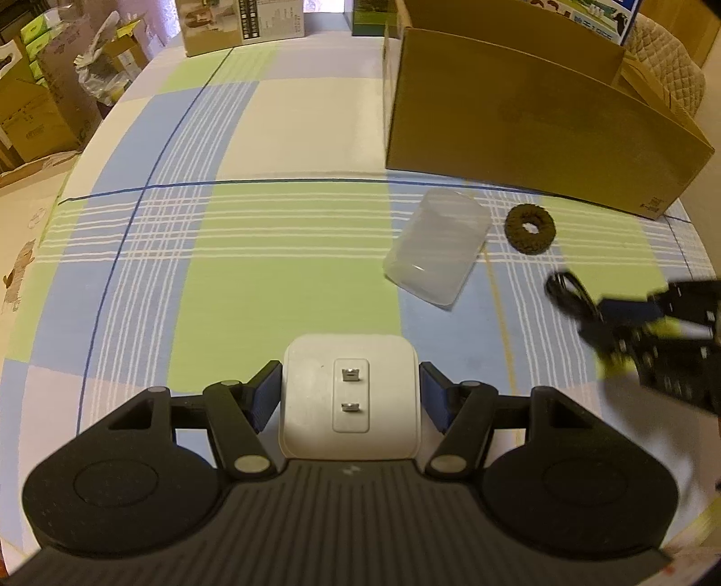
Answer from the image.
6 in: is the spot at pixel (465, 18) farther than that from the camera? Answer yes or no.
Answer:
Yes
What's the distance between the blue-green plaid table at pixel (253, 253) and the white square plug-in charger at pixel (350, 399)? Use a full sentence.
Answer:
The straight-line distance between the blue-green plaid table at pixel (253, 253) and the white square plug-in charger at pixel (350, 399) is 5.5 in.
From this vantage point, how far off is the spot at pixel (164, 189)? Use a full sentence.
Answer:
The camera depth at the spot at pixel (164, 189) is 10.0 in.
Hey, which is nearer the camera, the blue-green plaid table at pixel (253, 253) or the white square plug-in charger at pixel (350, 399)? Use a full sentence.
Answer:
Of the blue-green plaid table at pixel (253, 253) and the white square plug-in charger at pixel (350, 399), nearest the camera position is the white square plug-in charger.
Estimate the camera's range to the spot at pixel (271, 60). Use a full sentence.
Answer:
The distance from the camera to the spot at pixel (271, 60) comes out to 14.1 in.
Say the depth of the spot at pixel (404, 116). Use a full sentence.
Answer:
Looking through the camera, the spot at pixel (404, 116) is about 8.5 in away.
